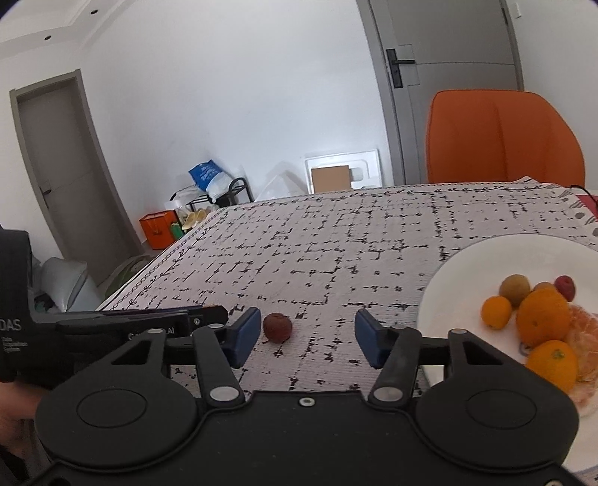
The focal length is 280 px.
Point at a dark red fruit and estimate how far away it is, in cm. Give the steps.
Pixel: (277, 327)
Opposite edges: (277, 313), (277, 344)
Span in pixels = 344 - 313 = 31 px
Actual span ≈ 2.6 cm
Depth = focal length · actual span / span in pixels = 280 · 2.6 / 31 = 23.5 cm
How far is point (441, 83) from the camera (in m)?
1.229
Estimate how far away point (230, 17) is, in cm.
132.1
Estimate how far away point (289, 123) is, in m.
1.656
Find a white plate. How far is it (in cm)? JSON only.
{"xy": [467, 269], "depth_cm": 19.7}
